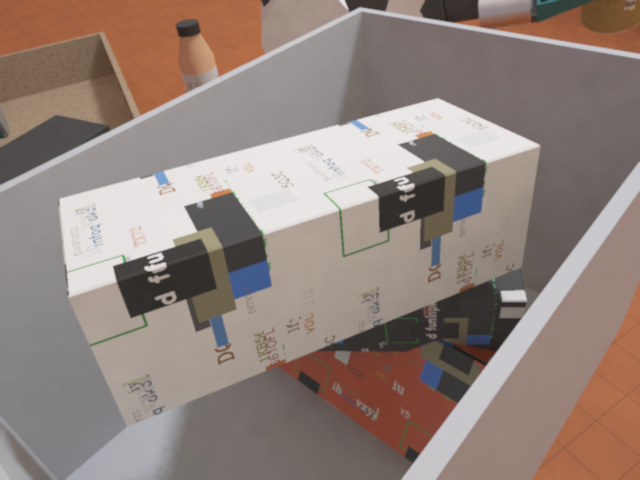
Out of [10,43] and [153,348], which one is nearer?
[153,348]

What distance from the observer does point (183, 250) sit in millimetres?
197

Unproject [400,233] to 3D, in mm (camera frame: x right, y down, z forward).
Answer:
(35, -3, 233)

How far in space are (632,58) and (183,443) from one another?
15.60 inches

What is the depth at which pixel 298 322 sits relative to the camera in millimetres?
233

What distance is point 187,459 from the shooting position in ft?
1.26

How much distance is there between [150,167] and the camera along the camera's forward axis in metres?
0.34

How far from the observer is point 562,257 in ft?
1.42

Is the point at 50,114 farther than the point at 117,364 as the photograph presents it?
Yes

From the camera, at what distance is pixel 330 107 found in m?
0.45

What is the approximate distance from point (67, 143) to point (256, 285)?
24.04 inches

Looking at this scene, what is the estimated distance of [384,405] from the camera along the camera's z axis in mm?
359

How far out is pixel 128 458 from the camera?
1.282ft

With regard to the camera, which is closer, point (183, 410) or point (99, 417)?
point (99, 417)

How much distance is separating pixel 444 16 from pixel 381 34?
0.23m

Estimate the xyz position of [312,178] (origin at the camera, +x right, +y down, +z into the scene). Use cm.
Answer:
(-0.3, -2.7, 23.6)

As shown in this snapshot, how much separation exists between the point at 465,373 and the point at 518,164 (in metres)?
0.14

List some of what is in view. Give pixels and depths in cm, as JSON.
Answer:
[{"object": "box", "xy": [289, 247], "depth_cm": 21.1}]
